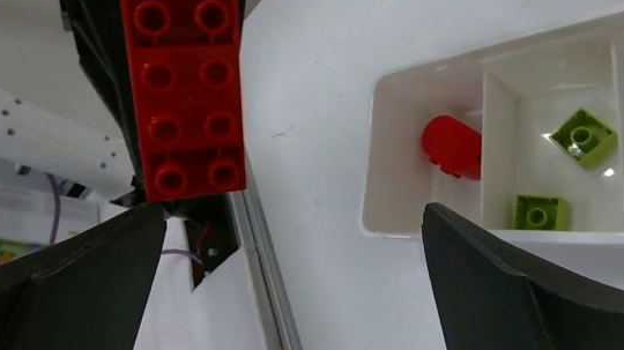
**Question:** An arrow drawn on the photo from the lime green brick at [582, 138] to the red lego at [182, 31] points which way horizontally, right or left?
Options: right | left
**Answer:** left

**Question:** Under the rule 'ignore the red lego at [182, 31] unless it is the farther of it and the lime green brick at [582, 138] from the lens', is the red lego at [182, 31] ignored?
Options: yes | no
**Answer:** yes

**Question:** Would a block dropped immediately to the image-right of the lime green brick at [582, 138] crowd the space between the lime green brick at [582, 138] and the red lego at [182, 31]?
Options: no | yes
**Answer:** no

